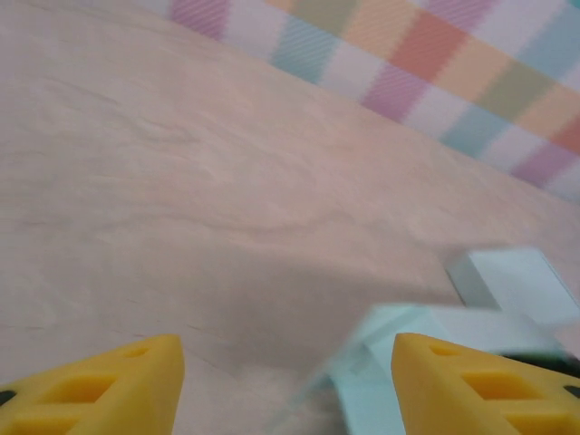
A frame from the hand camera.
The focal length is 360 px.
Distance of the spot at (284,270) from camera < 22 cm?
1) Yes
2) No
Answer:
2
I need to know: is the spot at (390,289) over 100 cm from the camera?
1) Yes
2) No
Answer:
2
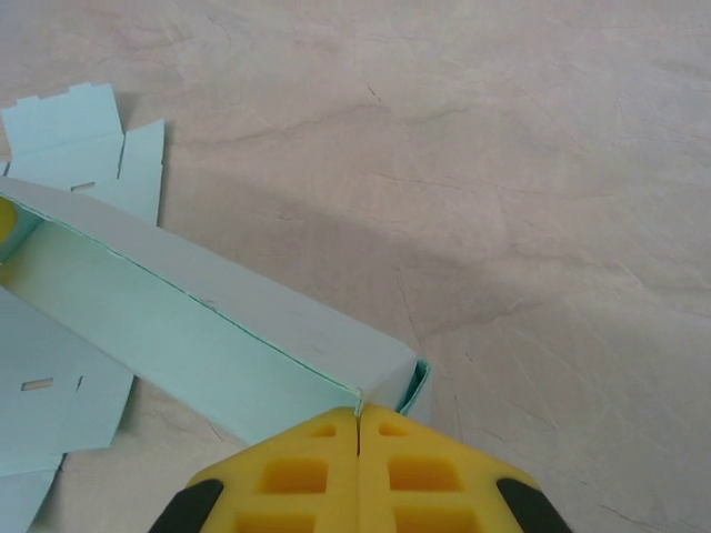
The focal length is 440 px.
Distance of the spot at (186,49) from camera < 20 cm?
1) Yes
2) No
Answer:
2
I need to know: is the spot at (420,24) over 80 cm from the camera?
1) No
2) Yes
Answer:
1
